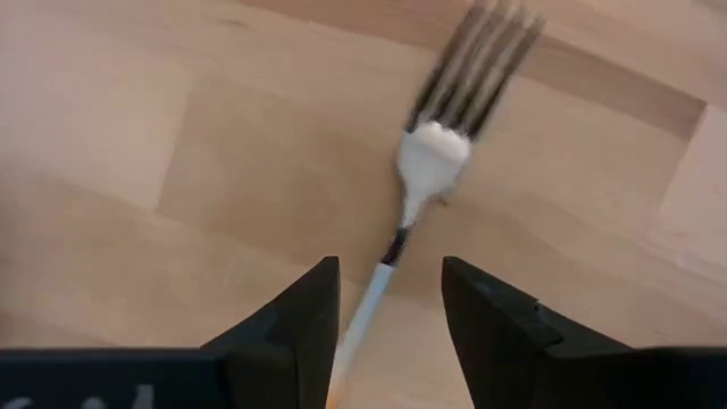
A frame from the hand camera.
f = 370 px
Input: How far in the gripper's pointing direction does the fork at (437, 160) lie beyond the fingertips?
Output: 18 mm.
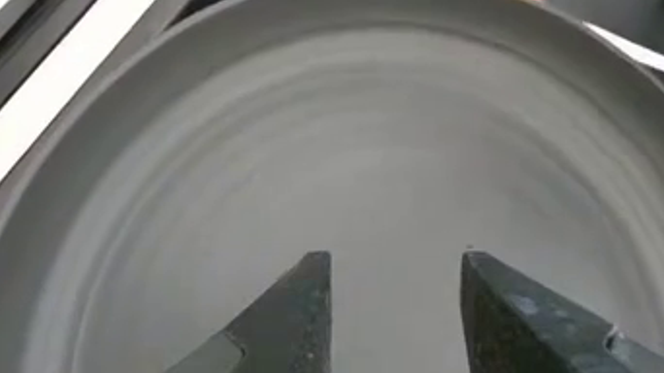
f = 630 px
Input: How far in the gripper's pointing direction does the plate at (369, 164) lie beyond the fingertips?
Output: 102 mm.
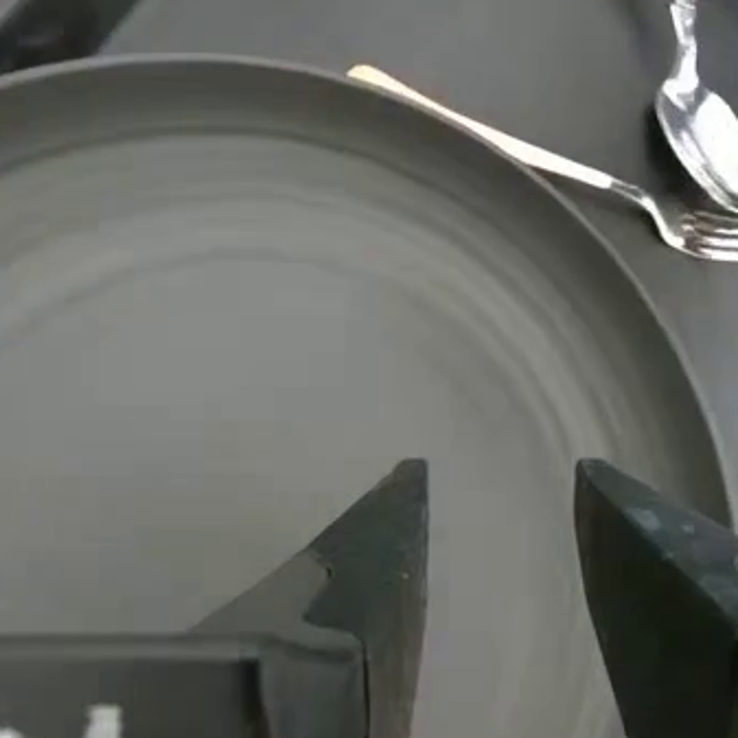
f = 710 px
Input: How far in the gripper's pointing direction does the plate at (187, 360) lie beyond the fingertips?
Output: 77 mm.
